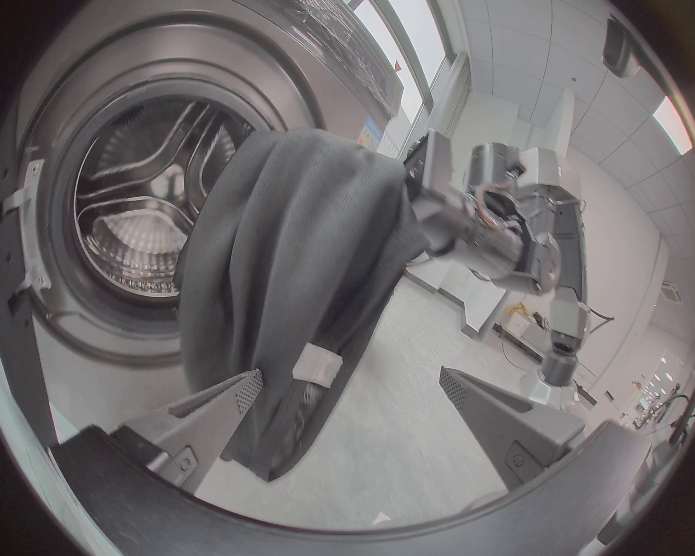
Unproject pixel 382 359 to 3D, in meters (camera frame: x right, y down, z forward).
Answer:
(0.164, 0.382, 0.823)

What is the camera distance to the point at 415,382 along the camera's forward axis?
2.484ft

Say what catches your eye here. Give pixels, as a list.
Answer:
- garment (290, 239)

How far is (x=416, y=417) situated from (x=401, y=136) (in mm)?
2191

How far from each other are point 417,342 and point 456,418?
1.698 feet

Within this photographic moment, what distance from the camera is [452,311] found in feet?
6.542

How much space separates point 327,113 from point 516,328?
105.02 inches

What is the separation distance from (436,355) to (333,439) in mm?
842

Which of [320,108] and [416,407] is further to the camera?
[416,407]

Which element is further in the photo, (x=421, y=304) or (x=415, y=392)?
(x=421, y=304)

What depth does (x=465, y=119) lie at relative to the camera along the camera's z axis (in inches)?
68.09

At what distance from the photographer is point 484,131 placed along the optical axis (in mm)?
1667

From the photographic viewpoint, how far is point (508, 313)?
6.035 feet

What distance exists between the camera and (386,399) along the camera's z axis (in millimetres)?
622

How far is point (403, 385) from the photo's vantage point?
2.349 feet

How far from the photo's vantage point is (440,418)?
0.604 meters

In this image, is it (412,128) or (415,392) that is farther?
(412,128)

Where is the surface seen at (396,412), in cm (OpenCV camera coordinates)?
(18.0, 48.9, 58.0)
